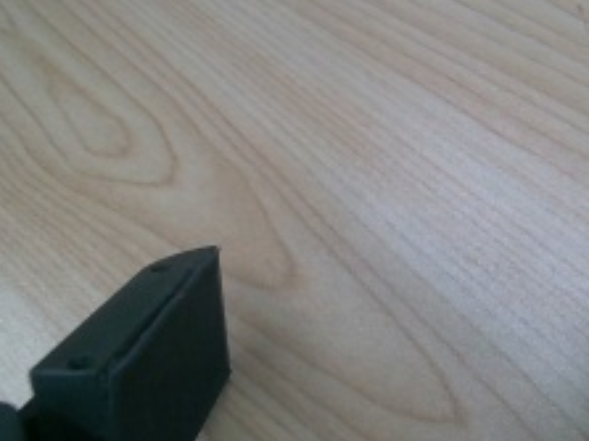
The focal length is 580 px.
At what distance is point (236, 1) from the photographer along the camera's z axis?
157mm

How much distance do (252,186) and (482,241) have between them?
0.161 ft

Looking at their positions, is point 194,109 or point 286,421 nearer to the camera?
point 286,421

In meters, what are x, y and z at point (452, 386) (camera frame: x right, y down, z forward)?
(0.027, 0.029, 0.096)

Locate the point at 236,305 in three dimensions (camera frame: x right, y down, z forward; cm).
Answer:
(-1.0, 1.6, 11.1)

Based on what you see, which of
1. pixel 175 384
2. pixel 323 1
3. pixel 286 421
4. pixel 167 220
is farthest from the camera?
pixel 323 1

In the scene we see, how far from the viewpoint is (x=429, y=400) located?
9.5 cm

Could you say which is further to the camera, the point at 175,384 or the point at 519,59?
the point at 519,59

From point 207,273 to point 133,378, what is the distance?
0.073ft

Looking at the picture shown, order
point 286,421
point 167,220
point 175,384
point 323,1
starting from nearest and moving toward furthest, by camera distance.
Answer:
point 175,384
point 286,421
point 167,220
point 323,1

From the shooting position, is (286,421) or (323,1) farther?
(323,1)

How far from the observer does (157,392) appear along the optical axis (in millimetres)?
70

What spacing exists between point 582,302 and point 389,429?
4.3 centimetres

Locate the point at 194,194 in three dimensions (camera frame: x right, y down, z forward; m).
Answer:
(-0.020, -0.005, 0.126)

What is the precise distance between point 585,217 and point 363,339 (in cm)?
5.1

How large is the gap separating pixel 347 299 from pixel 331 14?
80 mm

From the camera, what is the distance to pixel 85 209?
0.419 feet

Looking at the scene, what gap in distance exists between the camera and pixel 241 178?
4.96 inches

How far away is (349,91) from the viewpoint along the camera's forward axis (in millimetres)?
135

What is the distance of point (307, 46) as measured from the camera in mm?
144

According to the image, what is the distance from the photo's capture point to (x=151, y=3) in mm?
160

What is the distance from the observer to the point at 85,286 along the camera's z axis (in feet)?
0.387
